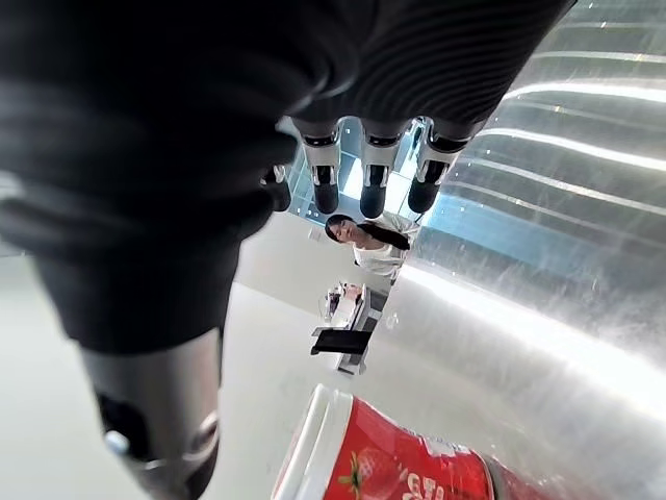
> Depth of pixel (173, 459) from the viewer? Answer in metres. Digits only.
0.068
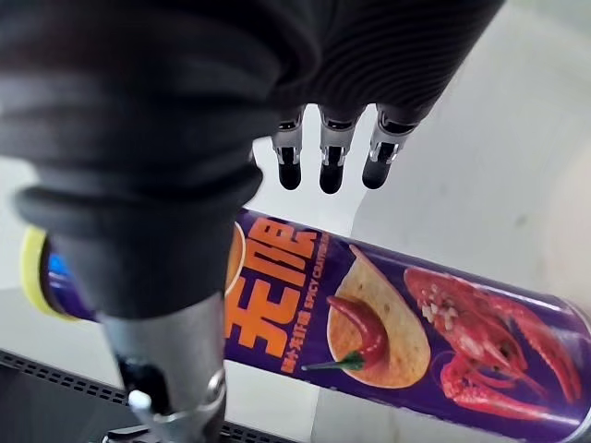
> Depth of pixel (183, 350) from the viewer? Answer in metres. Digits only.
0.063
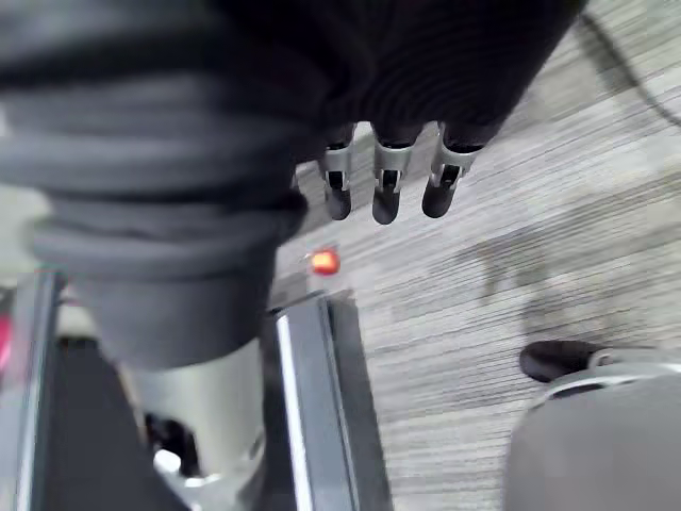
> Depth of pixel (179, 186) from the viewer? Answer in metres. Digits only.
0.048
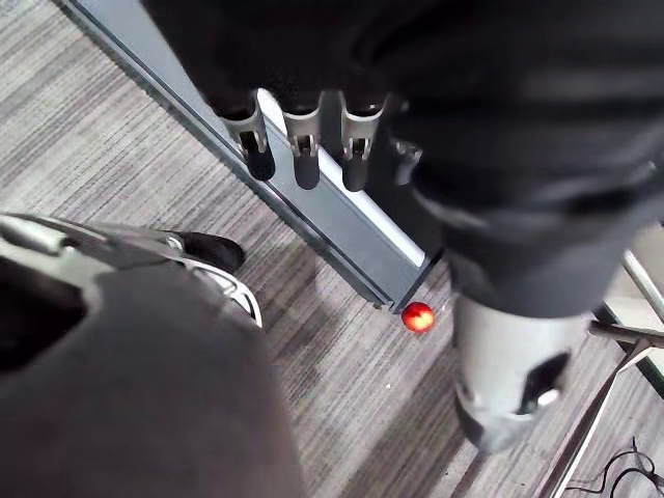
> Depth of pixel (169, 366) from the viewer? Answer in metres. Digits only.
0.095
